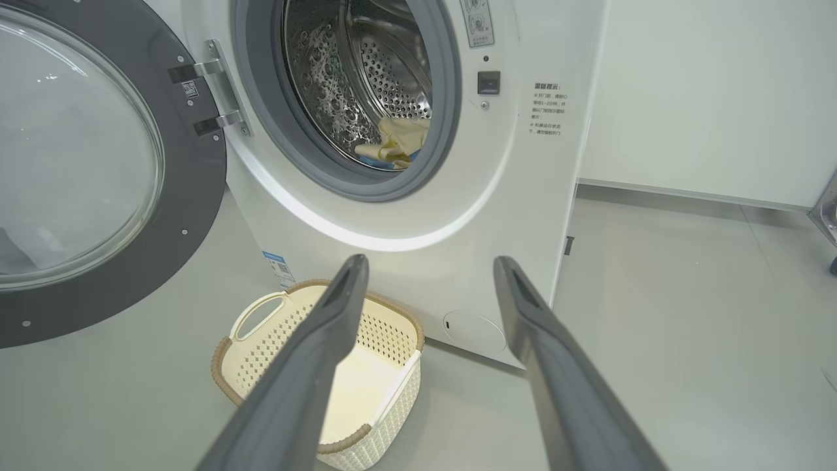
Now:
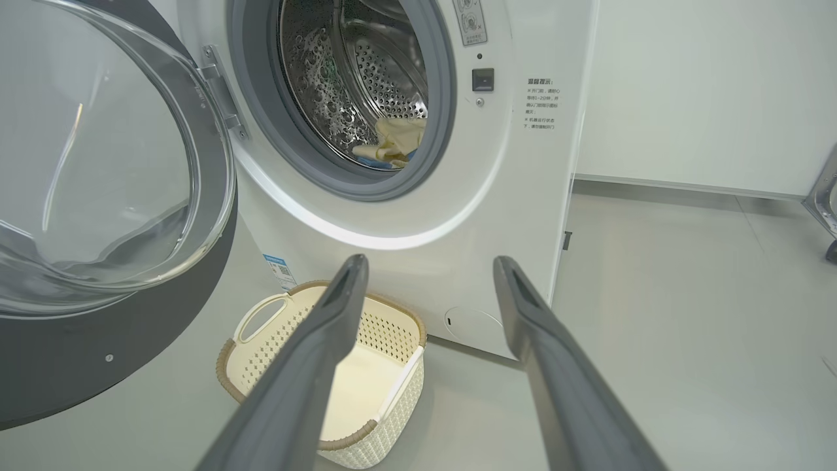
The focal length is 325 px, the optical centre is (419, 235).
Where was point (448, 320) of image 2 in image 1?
[447, 324]
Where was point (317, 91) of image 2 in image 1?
[321, 88]
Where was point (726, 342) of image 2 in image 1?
[727, 353]
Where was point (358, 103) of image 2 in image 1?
[362, 101]
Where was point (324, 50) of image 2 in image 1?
[329, 47]
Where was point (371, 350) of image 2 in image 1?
[368, 352]
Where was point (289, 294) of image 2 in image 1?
[287, 293]
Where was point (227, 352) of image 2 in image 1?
[223, 350]
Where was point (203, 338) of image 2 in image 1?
[199, 334]
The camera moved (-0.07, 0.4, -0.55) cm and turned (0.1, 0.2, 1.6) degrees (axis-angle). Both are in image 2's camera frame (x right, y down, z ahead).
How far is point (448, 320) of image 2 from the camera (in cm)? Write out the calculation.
Same point in image 1: (447, 324)
Lens distortion: small
Without the rotation = (447, 324) rotated by (-0.1, -0.2, -1.6) degrees = (448, 324)
Shift in y = 324 − 320 = 4 px, too small to triangulate
Estimated depth ≈ 51.6 cm
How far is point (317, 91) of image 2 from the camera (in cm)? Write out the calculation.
Same point in image 1: (321, 88)
Lens distortion: small
Without the rotation = (321, 88) rotated by (-0.1, -0.2, -1.6) degrees = (316, 91)
Shift in x = 316 − 317 = -1 px, too small to triangulate
Estimated depth ≈ 53.6 cm
